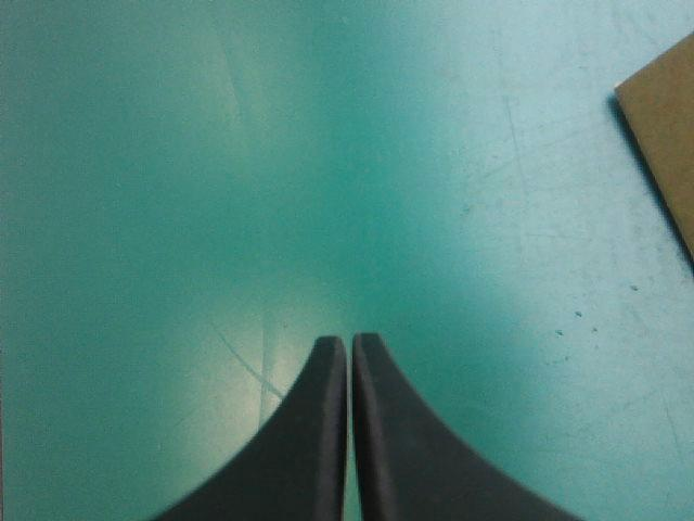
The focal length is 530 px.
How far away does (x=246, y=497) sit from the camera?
0.062m

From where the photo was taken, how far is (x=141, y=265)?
34.9cm

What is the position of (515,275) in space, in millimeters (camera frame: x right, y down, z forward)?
(93, 22, 289)

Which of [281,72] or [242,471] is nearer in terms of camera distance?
[242,471]

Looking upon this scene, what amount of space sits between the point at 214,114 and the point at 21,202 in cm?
15.5

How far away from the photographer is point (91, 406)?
346 mm

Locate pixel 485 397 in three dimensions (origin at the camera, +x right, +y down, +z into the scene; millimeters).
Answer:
(76, 87, 286)

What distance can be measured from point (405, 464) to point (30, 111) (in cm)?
40.7

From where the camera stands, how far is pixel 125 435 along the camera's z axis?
0.337 m

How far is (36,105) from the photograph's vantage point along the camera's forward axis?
15.14 inches

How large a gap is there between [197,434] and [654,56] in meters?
0.331

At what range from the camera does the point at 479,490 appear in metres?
0.063

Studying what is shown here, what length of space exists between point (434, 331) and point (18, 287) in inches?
11.13

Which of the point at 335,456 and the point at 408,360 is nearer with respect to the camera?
the point at 335,456

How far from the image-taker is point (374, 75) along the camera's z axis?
12.68 inches

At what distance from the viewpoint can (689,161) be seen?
9.80 inches

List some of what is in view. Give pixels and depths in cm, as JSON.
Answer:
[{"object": "box", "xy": [664, 142], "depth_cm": 26.0}]
